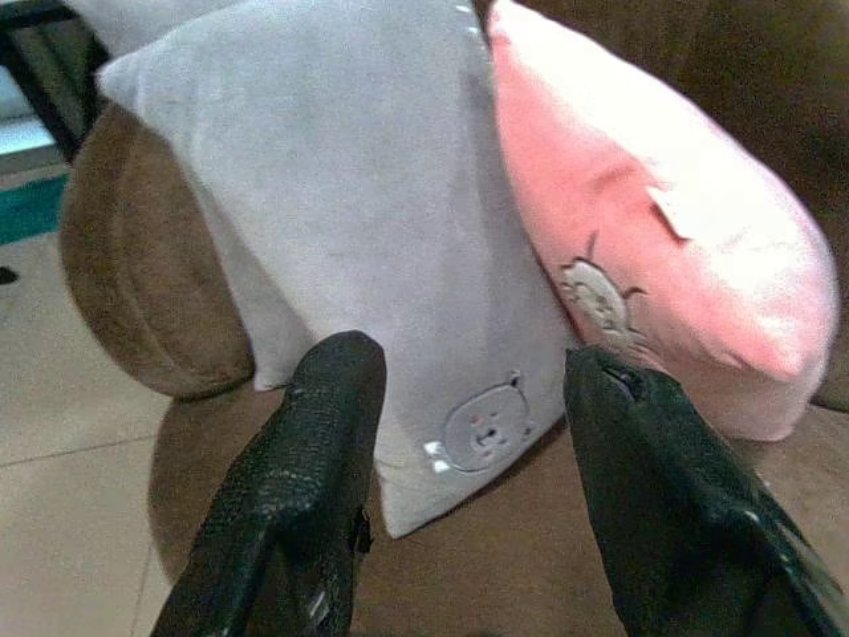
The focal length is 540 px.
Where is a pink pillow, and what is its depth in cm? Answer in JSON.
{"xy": [687, 264], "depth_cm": 26.9}
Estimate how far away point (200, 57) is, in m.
0.323
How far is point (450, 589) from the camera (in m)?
0.444
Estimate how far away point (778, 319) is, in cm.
24.8
